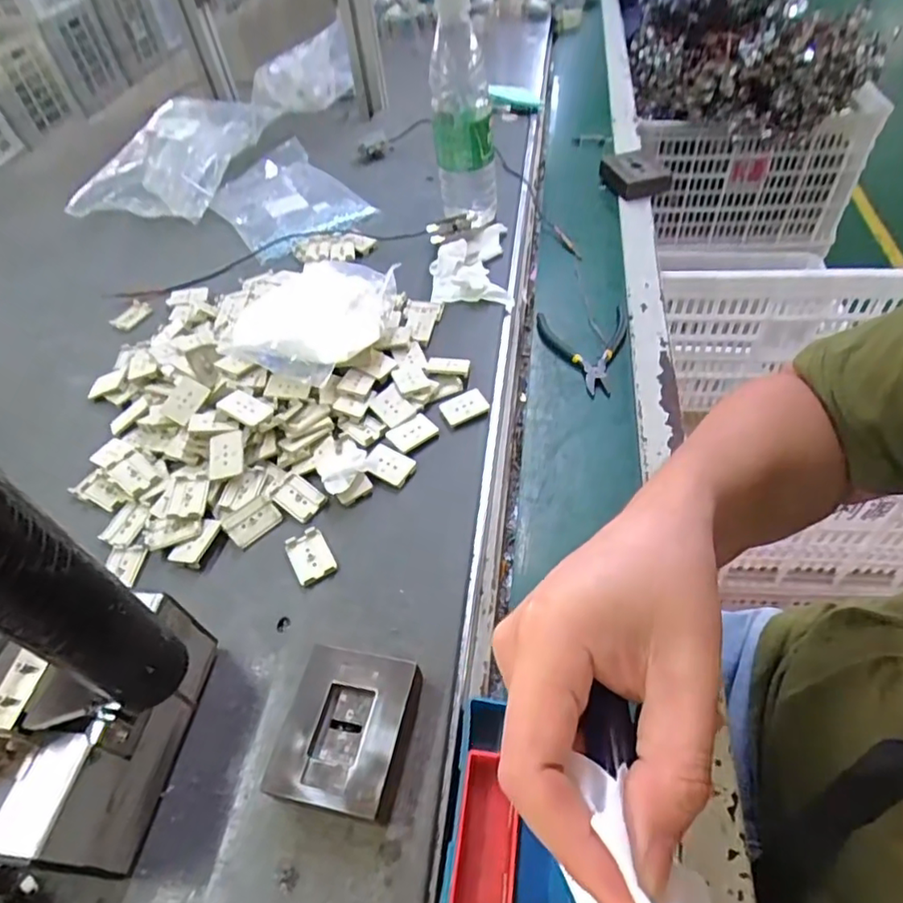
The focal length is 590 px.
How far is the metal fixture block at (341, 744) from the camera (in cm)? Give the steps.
Edge pixels: (365, 653), (324, 810)
Physical size across the view ≈ 9.3 cm
Apparent size = √((365 - 324)² + (810 - 653)²) = 162 px
Distance = focal length · physical size / apparent size = 590 · 9.3 / 162 = 33.9 cm
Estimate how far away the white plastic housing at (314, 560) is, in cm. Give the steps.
Edge pixels: (299, 535), (322, 580)
Physical size across the view ≈ 3.6 cm
Apparent size = √((322 - 299)² + (580 - 535)²) = 51 px
Distance = focal length · physical size / apparent size = 590 · 3.6 / 51 = 41.6 cm
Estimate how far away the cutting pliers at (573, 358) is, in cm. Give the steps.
Edge pixels: (536, 330), (628, 330)
Physical size across the view ≈ 9.1 cm
Apparent size = 628 - 536 = 92 px
Distance = focal length · physical size / apparent size = 590 · 9.1 / 92 = 58.4 cm
